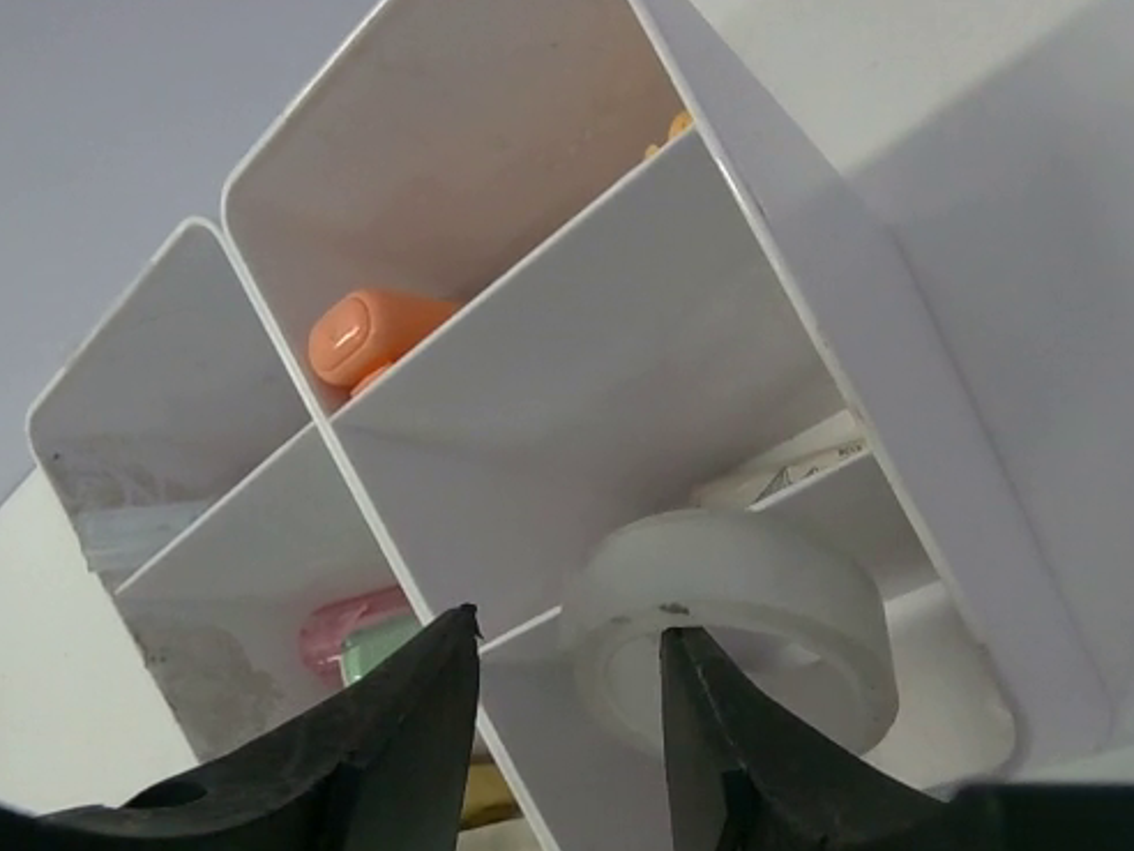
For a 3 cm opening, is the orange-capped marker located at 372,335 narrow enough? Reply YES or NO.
YES

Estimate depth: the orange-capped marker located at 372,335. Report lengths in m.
0.172

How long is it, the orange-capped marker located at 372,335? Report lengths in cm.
2.7

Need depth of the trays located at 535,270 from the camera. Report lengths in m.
0.155

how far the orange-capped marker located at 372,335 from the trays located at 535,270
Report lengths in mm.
37

